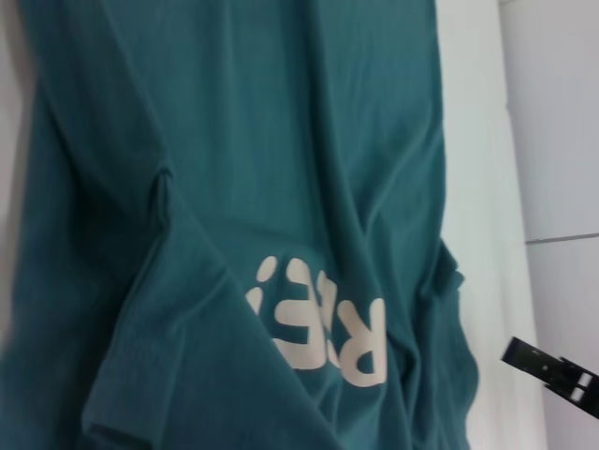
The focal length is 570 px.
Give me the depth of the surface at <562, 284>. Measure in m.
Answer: 0.824
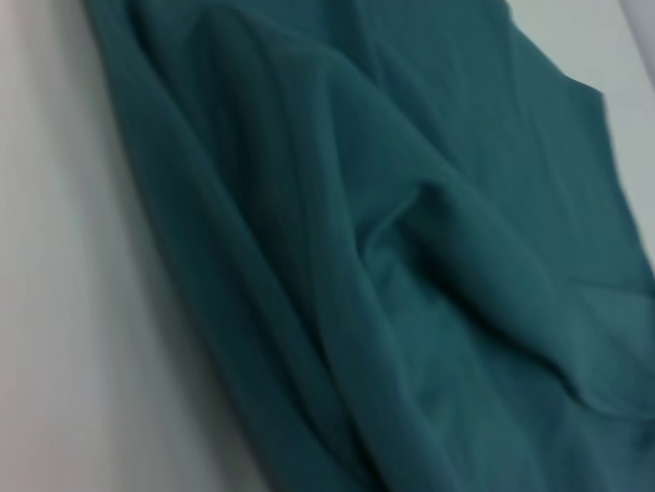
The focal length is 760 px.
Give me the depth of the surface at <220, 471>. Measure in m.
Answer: 0.196
